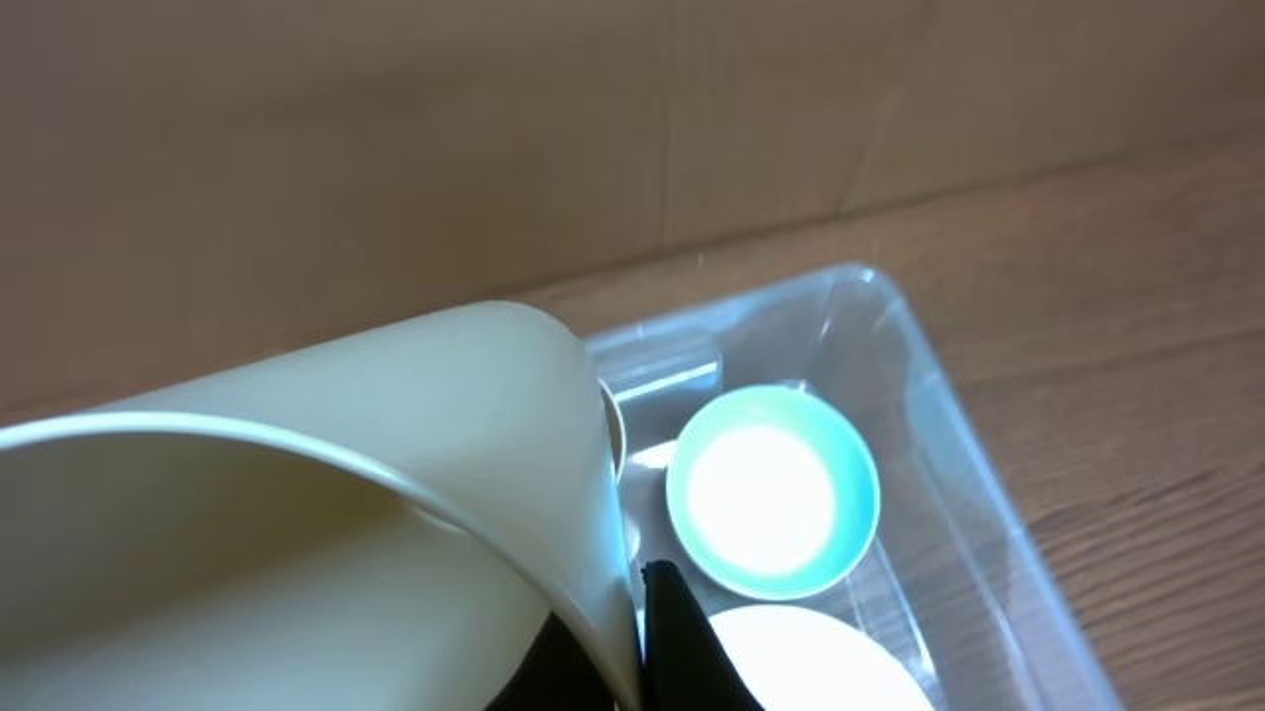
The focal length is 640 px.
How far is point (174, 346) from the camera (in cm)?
45.5
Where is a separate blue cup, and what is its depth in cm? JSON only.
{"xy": [771, 473], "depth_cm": 40.8}
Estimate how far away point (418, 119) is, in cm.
32.0
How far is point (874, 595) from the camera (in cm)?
40.7
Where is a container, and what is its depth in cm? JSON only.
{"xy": [951, 595], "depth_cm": 40.7}
